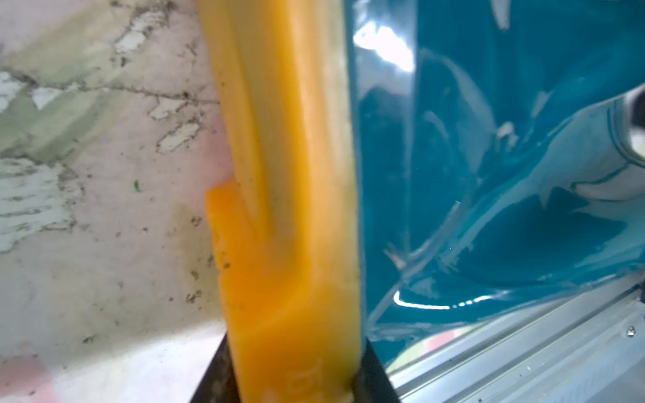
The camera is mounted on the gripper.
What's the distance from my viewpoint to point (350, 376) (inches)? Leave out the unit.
3.0

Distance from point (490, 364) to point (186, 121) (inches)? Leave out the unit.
9.5

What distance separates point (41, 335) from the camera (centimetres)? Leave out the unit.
9.4

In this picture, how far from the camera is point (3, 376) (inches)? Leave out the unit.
3.7

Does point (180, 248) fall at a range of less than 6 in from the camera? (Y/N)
Y.

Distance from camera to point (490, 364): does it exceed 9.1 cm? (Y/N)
Y.

